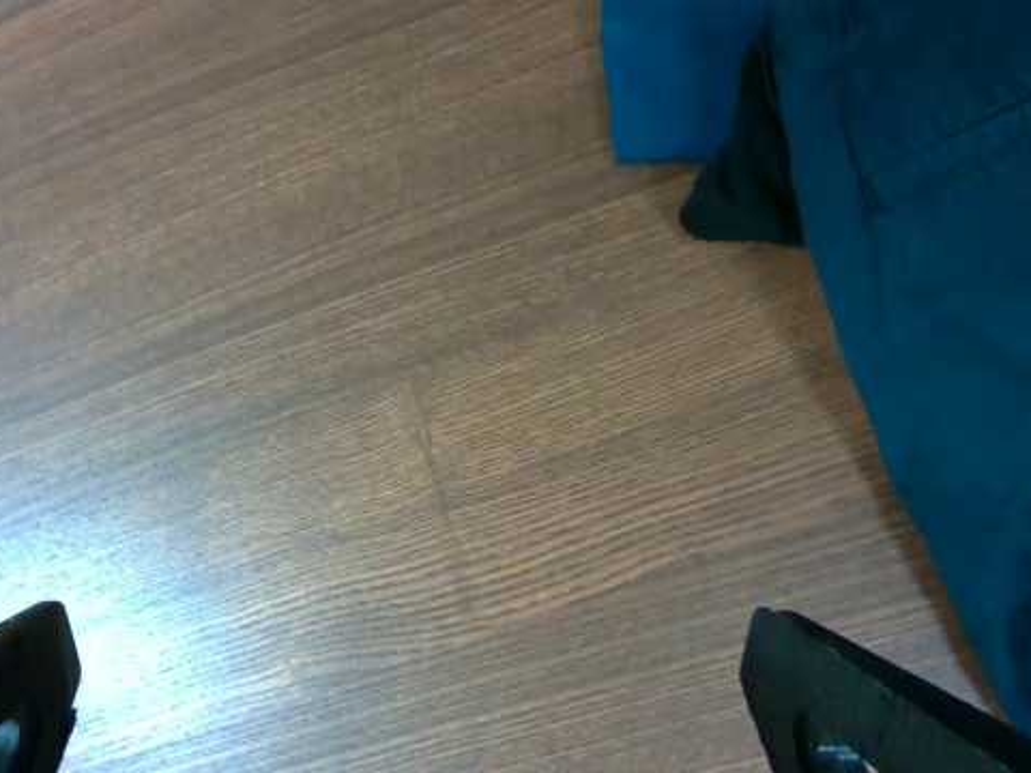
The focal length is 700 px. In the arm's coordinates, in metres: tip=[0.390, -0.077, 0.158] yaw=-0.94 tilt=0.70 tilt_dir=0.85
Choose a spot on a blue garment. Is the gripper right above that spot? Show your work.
Blue garment: at (677, 41)
Spot straight below the gripper: (510, 594)
Offset right in the picture ≈ 0.074 m
Offset up in the picture ≈ 0.216 m
Picture right, in the arm's axes = (cos(yaw), sin(yaw)) = (cos(-0.94), sin(-0.94)) = (0.590, -0.808)
Picture up, in the arm's axes = (-sin(yaw), cos(yaw)) = (0.808, 0.590)
Move = offset right · picture right + offset up · picture up = 0.074 · (0.590, -0.808) + 0.216 · (0.808, 0.590) = (0.218, 0.068) m
Goal = tip + move = (0.390, -0.077) + (0.218, 0.068) = (0.608, -0.009) m
Length of the move = √(0.218² + 0.068²) = 0.228 m
Lined up (within 0.02 m)? 0.228 ≥ 0.02, so no
